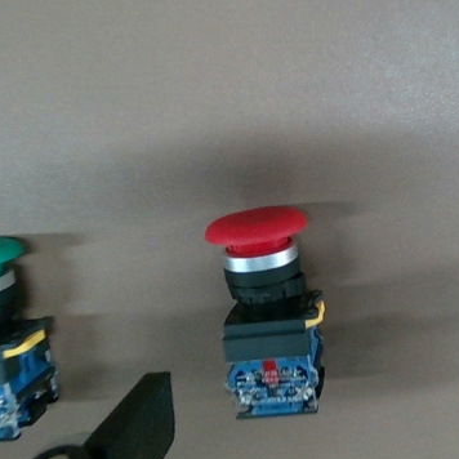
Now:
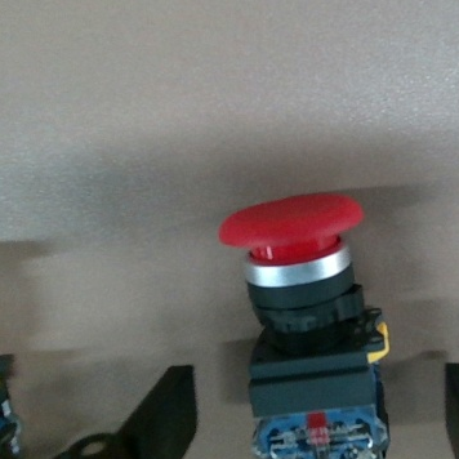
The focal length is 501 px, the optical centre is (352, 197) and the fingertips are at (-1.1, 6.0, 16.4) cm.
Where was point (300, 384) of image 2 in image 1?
[257, 340]
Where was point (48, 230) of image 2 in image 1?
[82, 226]
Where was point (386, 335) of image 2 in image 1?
[321, 308]
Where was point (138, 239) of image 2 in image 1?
[148, 234]
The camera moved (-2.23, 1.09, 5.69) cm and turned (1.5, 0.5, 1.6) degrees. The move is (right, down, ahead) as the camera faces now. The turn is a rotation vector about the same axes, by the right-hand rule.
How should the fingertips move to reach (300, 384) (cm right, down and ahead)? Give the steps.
In image 1: (257, 340)
Lens distortion: small
With the camera's turn undone = (257, 340) rotated by (-1.5, -0.5, -1.6) degrees = (256, 357)
Parallax in x = 256 - 300 = -44 px
Pixels from centre = 256 - 352 = -96 px
Depth = (focal length * move right - pixels from centre * move ahead) / parallax = (501 * (-2.23) - (-96) * 5.69) / (-44) = (-1117.23 - (-546.24)) / (-44) = -570.99 / (-44) = 13.0 cm
Right of the camera = (x - centre x) * depth / focal length = (300 - 352) * 13.0 / 501 = -1.3 cm
Down from the camera = (y - centre y) * depth / focal length = (384 - 197) * 13.0 / 501 = 4.9 cm
Offset = (right, down, depth) - fingertips = (-1.3, 4.9, 13.0) - (-1.1, 6.0, 16.4) = (-0.2, -1.1, -3.4) cm
Between the fingers? maybe
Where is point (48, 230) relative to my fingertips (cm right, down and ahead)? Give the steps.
In image 1: (82, 226)
Lens distortion: small
With the camera's turn undone = (82, 226) rotated by (-1.5, -0.5, -1.6) degrees = (77, 247)
Parallax in x = 77 - 48 = 29 px
Pixels from centre = 77 - 352 = -275 px
Depth = (focal length * move right - pixels from centre * move ahead) / parallax = (501 * (-2.23) - (-275) * 5.69) / 29 = (-1117.23 - (-1564.75)) / 29 = 447.52 / 29 = 15.4 cm
Right of the camera = (x - centre x) * depth / focal length = (48 - 352) * 15.4 / 501 = -9.3 cm
Down from the camera = (y - centre y) * depth / focal length = (230 - 197) * 15.4 / 501 = 1.0 cm
Offset = (right, down, depth) - fingertips = (-9.3, 1.0, 15.4) - (-1.1, 6.0, 16.4) = (-8.2, -5.0, -1.0) cm
Between the fingers? no
